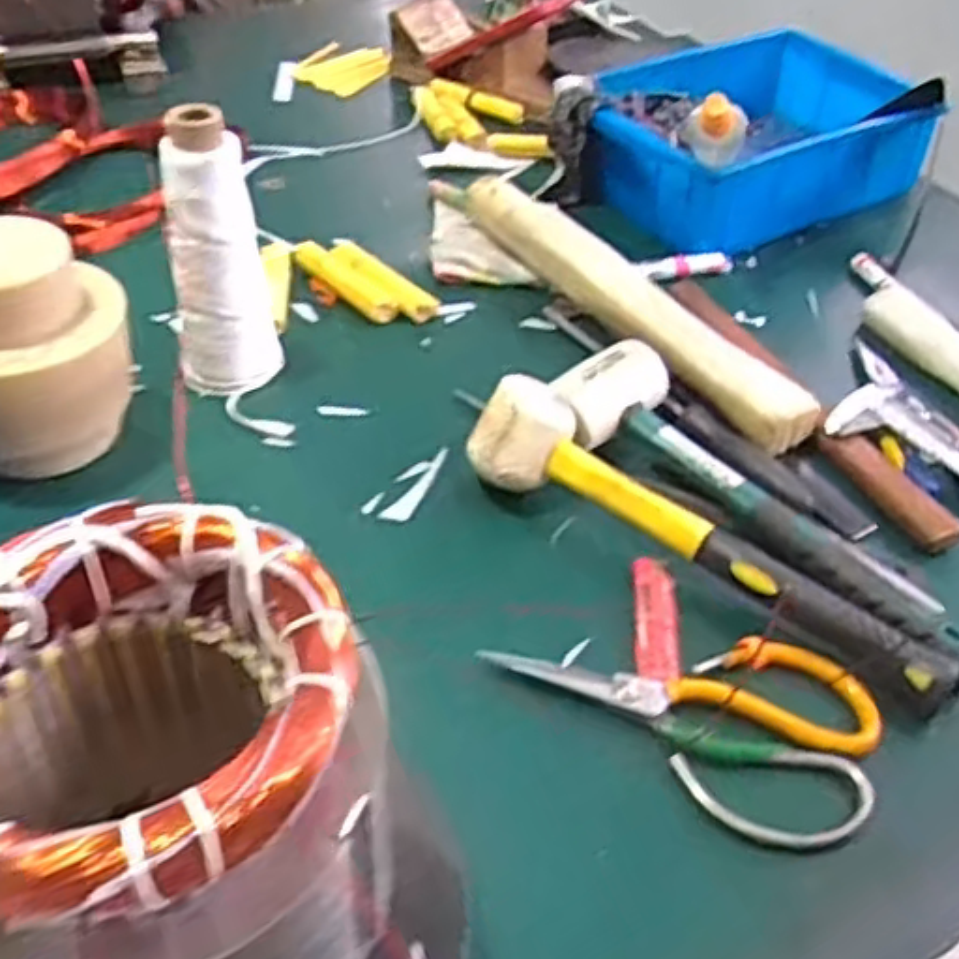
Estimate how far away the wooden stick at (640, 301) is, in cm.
73.8
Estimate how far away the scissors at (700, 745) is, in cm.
51.6
